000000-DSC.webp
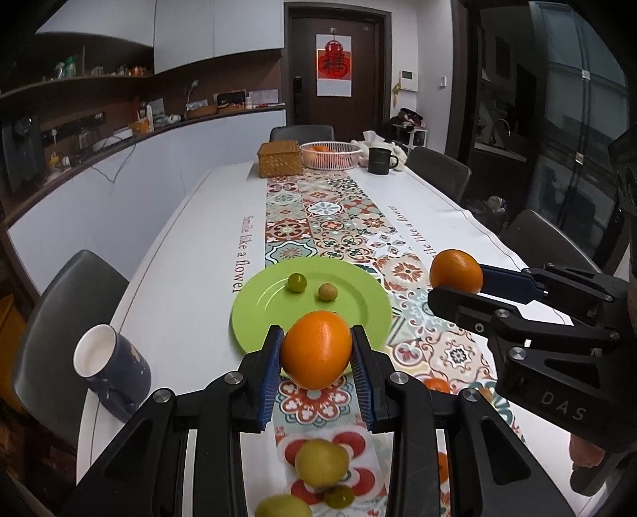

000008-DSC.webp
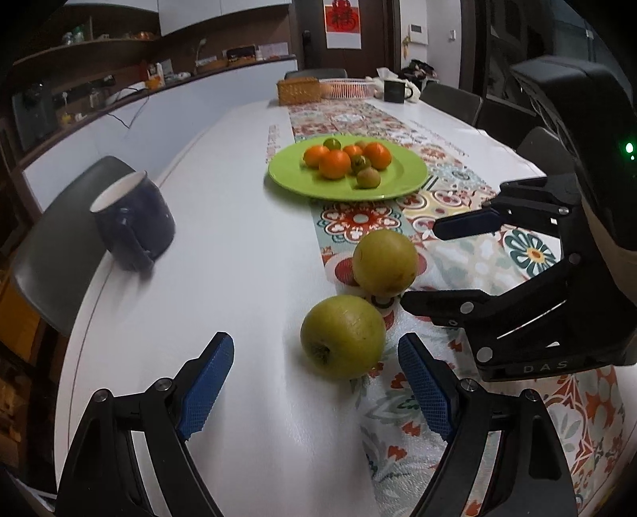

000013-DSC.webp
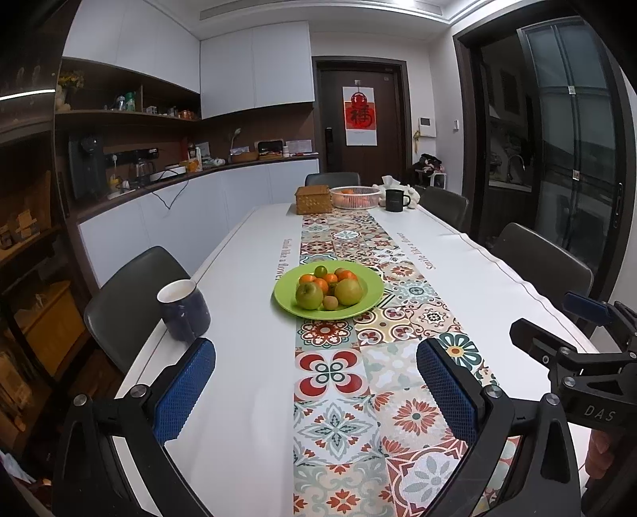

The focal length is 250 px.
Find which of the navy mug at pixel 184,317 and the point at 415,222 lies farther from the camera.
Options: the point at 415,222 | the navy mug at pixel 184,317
the point at 415,222
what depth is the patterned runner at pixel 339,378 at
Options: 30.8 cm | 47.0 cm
30.8 cm
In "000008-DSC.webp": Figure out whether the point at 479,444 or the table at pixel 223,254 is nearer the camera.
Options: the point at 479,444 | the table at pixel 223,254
the point at 479,444
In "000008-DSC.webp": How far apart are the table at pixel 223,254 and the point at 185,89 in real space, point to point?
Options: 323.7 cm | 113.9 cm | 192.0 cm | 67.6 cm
192.0 cm
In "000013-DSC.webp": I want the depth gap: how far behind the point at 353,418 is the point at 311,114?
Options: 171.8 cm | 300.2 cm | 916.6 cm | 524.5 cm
171.8 cm
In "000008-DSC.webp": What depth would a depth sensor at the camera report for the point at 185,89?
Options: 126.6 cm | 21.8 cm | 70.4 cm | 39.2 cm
126.6 cm
